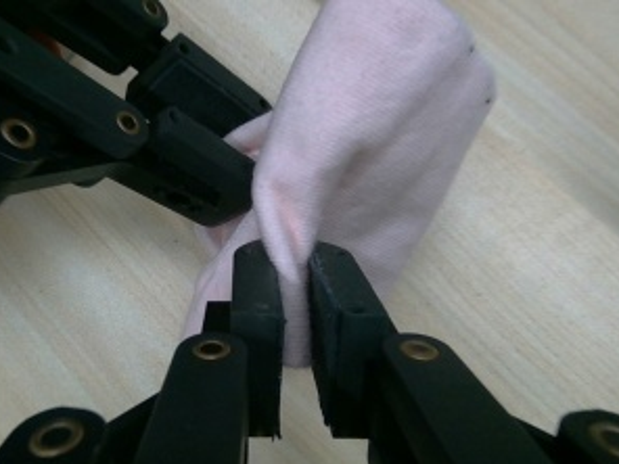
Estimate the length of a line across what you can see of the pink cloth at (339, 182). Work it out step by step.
Real span: about 4.7 cm
Edges: (243, 128), (423, 230)
Apparent span = sqrt((423 - 243)^2 + (230 - 128)^2) = 207 px
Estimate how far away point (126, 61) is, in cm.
11.1
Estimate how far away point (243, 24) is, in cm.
15.1
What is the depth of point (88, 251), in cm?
14.7
